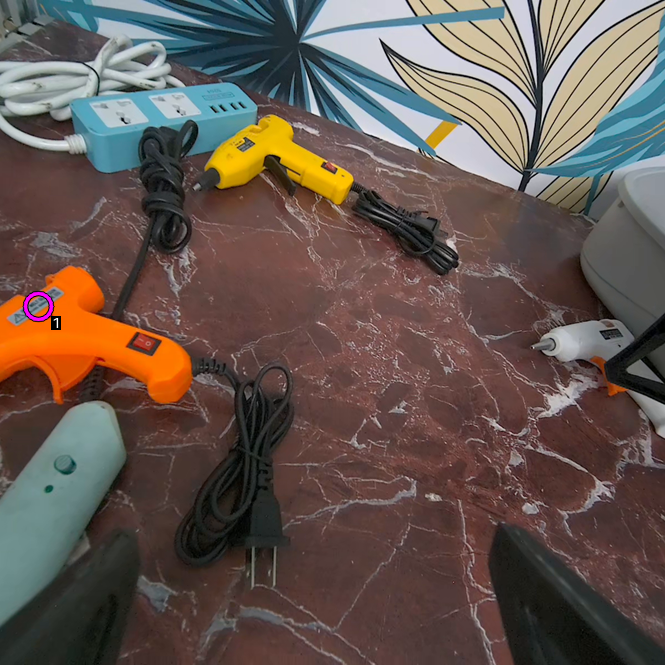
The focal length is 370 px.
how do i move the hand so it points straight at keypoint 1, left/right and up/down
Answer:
6.0 inches left; 0.3 inches up
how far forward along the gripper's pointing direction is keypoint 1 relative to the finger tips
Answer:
Approximately 5.0 inches
